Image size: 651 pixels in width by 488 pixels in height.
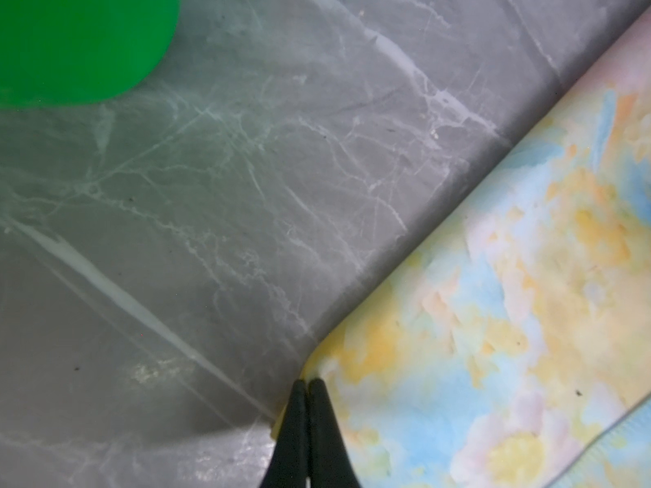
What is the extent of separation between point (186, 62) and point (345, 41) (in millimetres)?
57

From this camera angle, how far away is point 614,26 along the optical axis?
0.123 meters

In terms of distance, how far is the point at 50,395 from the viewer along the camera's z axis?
8.7 centimetres

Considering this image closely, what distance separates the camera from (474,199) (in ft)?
0.356

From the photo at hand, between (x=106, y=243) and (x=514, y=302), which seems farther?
(x=514, y=302)

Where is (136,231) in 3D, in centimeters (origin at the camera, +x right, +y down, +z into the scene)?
(-6.5, -0.4, 9.0)

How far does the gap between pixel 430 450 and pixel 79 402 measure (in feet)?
0.412

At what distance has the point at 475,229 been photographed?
0.348 ft

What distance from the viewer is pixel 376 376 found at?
10.2cm

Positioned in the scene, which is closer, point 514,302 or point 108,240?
point 108,240

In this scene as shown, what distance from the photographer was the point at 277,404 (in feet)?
0.334

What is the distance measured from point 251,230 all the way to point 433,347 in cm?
7.8

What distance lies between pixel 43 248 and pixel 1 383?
1.70 inches

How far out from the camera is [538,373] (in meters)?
0.114

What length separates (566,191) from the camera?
112mm

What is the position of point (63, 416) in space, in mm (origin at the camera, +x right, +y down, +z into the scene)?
(-88, 54, 88)

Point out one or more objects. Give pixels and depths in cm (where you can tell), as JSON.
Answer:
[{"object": "marble tabletop", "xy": [157, 372], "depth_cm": 9.3}, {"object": "green basket", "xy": [34, 50]}]
